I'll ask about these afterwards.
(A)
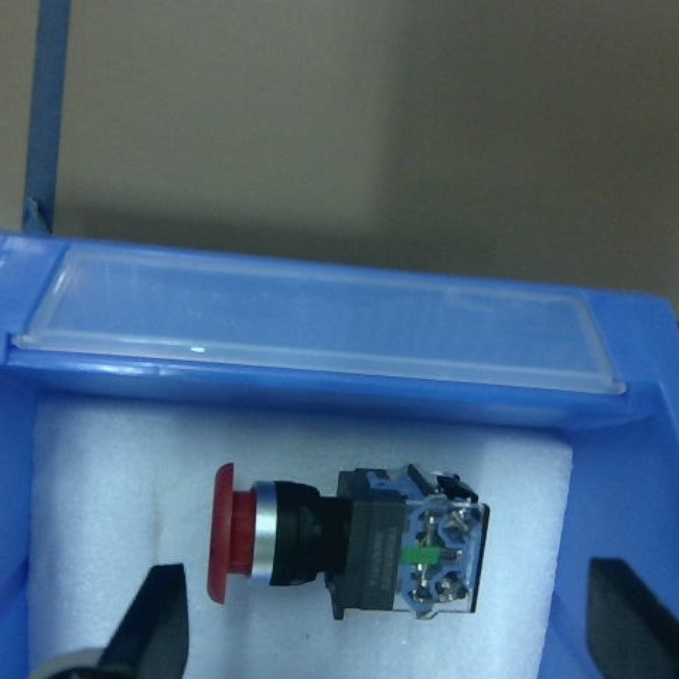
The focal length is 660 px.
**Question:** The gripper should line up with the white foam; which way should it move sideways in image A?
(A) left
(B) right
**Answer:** (A) left

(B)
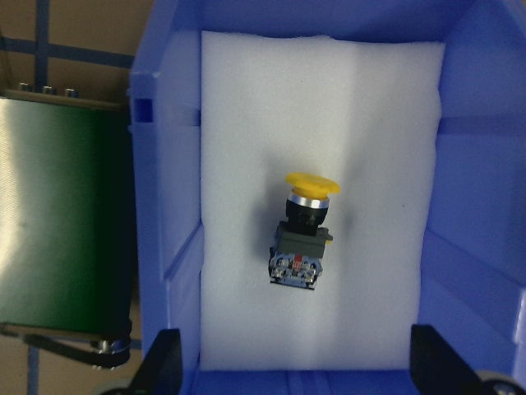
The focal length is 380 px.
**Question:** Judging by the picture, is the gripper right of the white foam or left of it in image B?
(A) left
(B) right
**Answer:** (A) left

